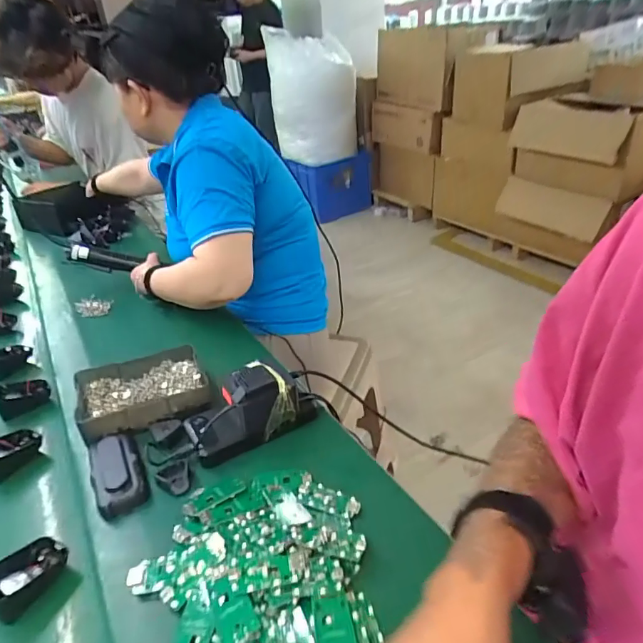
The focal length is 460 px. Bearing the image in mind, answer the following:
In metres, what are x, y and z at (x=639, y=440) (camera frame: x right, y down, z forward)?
(0.185, 0.069, 0.267)

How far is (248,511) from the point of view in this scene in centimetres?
45.7

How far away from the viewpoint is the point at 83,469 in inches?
21.55

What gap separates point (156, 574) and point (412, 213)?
8.629ft

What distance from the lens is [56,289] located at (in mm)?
983

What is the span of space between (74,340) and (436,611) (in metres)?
0.73

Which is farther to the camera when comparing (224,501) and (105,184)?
(105,184)

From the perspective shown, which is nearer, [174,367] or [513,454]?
[513,454]

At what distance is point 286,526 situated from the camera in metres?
0.43

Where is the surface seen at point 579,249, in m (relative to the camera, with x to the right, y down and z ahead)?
(1.143, -0.317, 2.028)

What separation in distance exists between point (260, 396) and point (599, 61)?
2544 mm

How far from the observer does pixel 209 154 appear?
759 millimetres

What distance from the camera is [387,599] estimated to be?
0.39 meters

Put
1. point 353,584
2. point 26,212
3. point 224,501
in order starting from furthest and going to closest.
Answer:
1. point 26,212
2. point 224,501
3. point 353,584

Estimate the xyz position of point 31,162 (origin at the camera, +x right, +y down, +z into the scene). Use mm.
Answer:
(-977, -537, 1547)

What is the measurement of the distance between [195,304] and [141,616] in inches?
19.31

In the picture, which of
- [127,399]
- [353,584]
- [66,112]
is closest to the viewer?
[353,584]

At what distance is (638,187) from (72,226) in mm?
2108

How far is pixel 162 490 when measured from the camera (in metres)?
0.50

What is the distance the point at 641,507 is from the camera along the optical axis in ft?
0.91

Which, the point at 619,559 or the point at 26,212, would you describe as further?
the point at 26,212

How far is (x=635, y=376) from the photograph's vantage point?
26.4 centimetres

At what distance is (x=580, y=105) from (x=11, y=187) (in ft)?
7.87
